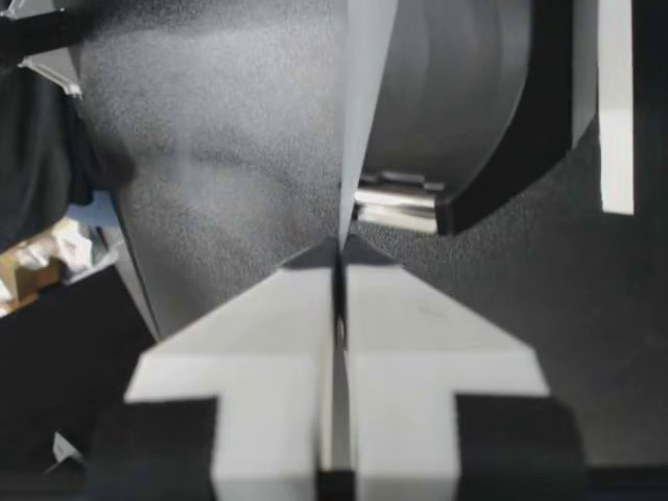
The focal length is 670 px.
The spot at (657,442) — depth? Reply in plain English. It's 0.21 metres away.
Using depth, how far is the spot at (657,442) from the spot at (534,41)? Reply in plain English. They're about 0.14 metres apart.
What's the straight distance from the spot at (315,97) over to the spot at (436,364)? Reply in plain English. I get 0.20 metres.
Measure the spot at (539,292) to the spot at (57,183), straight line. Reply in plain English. That's roughly 0.58 metres.
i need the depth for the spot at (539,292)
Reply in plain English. Roughly 0.22 metres.
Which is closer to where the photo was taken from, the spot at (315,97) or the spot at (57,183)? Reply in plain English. I'd say the spot at (315,97).
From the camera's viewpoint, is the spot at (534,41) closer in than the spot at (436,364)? nope
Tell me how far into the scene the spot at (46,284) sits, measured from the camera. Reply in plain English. About 1.96 metres from the camera.
